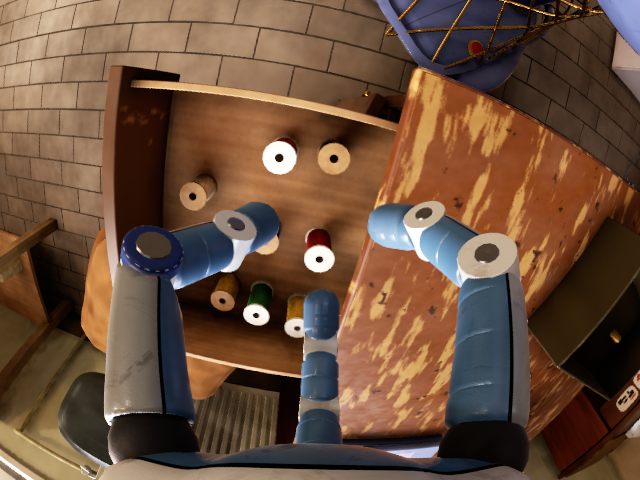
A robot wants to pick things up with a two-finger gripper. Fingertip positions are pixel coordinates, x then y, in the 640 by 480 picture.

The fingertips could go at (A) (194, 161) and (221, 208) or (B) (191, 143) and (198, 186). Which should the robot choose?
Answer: A

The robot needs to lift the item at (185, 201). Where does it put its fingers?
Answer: [[197, 167], [204, 209]]

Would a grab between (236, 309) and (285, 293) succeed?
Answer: Yes

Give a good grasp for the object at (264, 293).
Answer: [[240, 295], [279, 305]]

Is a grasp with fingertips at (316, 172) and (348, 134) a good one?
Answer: No

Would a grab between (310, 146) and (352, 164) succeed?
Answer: Yes

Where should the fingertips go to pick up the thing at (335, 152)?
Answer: [[314, 139], [348, 169]]

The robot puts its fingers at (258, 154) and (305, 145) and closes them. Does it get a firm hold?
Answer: Yes

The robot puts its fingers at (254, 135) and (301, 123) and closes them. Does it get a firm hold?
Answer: No

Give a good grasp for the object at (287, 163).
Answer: [[261, 139], [303, 166]]

